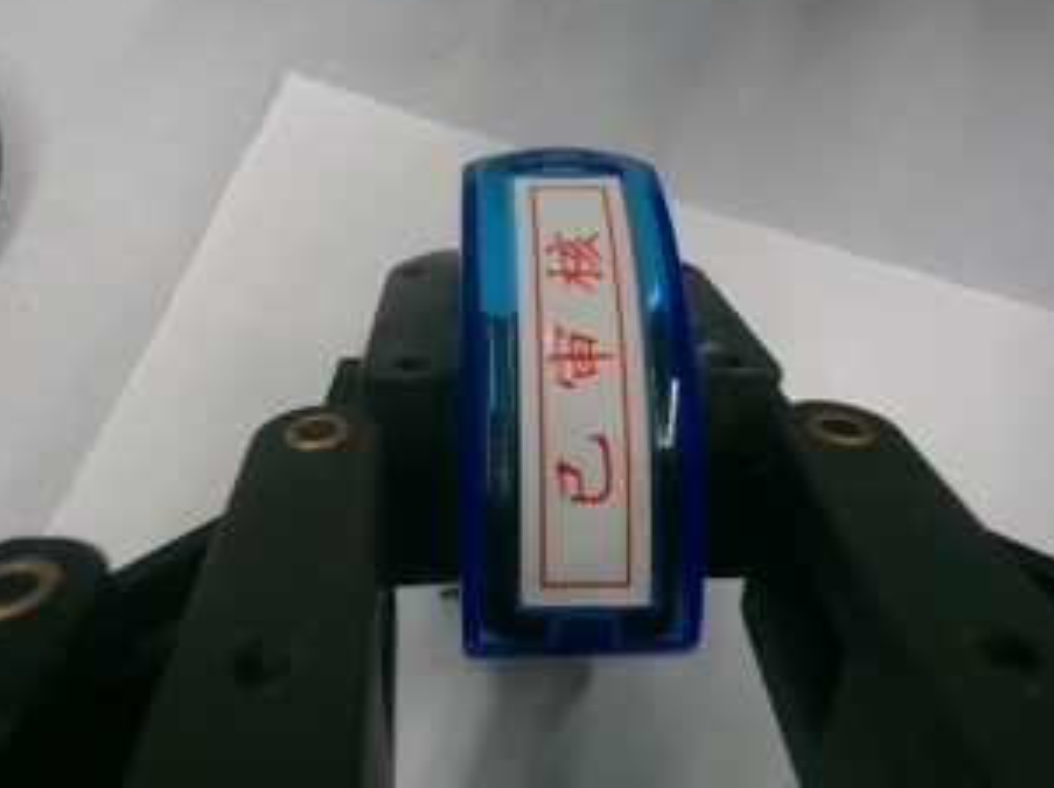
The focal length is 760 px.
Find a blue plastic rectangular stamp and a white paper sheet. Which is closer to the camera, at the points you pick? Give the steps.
Blue plastic rectangular stamp: pixel (579, 436), depth ~ 7.5 cm
White paper sheet: pixel (982, 369), depth ~ 12.1 cm
Compare the depths: 7.5 < 12.1
Closer: blue plastic rectangular stamp
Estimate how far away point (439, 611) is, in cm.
10.7
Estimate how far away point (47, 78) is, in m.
0.138
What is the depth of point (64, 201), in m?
0.129
